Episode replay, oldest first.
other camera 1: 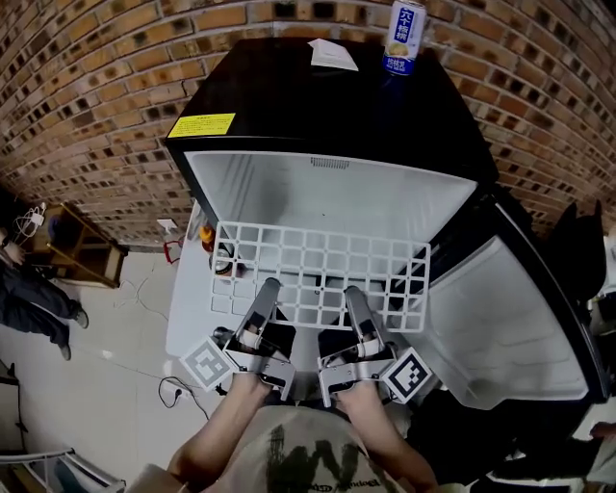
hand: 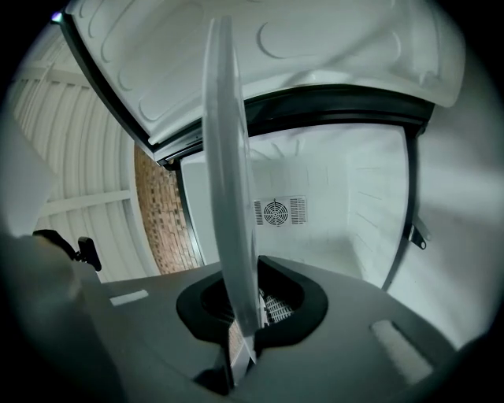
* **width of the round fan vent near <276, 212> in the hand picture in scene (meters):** 0.082
